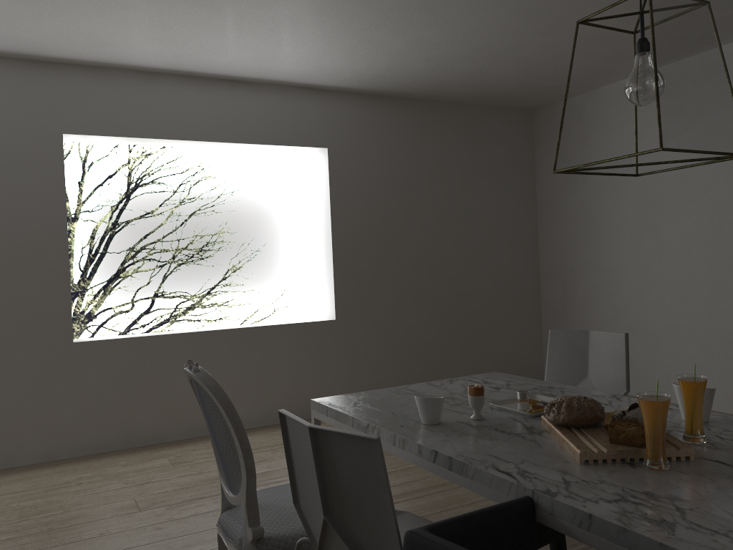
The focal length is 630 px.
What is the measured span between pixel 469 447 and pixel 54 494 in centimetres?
247

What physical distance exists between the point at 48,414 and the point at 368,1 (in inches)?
116

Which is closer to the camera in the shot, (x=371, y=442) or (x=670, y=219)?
(x=371, y=442)

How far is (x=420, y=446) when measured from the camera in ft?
5.52

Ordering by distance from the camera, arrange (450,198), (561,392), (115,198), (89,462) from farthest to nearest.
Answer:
(450,198) > (115,198) > (89,462) > (561,392)

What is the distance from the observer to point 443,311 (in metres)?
5.11

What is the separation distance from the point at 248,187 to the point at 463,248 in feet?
5.89

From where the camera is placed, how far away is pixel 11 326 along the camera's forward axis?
368cm

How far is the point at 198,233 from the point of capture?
15.1 ft

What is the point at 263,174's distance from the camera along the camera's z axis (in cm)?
484

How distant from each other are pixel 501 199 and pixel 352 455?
4.45 m

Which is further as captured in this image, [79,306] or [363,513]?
[79,306]

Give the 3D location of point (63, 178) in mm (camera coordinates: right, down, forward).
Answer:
(-1824, -579, 3820)

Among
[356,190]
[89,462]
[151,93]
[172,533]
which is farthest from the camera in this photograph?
[356,190]

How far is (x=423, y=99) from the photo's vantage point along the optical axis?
5.04 m

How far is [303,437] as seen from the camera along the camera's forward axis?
1.37m

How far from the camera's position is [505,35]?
12.1 feet

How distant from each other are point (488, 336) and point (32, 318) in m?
3.40

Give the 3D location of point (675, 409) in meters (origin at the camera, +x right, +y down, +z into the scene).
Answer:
(0.94, 0.41, 1.94)

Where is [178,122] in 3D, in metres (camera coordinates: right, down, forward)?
(-1.23, -1.00, 4.15)

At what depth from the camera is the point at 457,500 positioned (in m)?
2.83

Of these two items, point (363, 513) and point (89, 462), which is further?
point (89, 462)

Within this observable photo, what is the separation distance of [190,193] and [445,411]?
10.3ft
